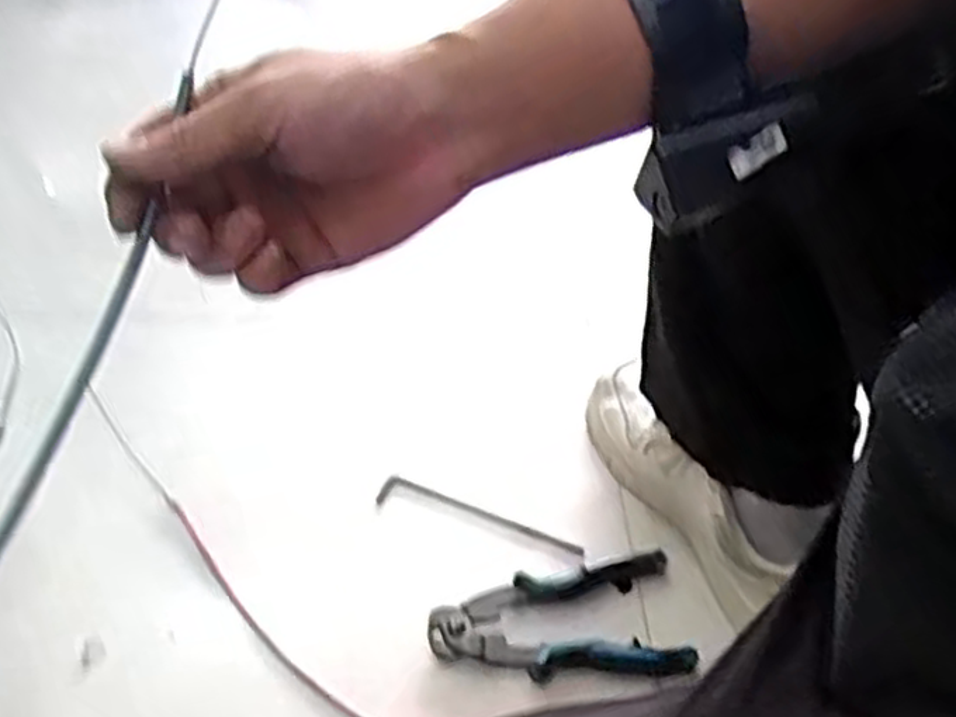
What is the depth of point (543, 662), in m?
0.684
